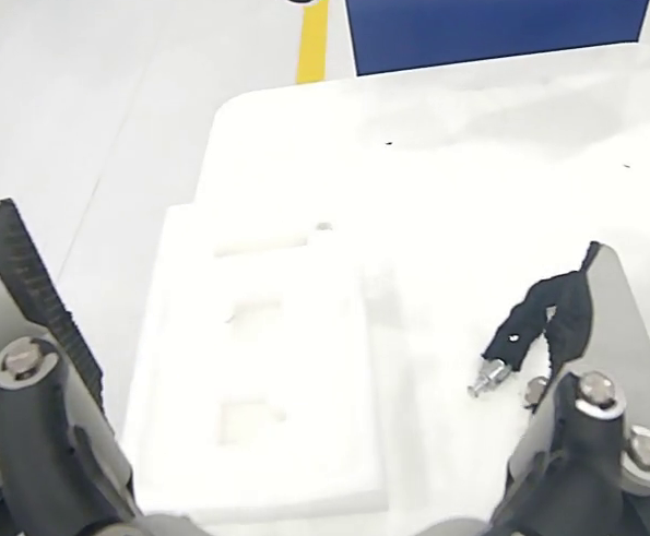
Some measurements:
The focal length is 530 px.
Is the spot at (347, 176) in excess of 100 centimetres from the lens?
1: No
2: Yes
1
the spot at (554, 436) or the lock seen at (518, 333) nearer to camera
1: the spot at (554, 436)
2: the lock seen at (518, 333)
1
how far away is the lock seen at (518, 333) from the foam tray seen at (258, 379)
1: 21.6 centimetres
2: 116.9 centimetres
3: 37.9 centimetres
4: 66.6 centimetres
1
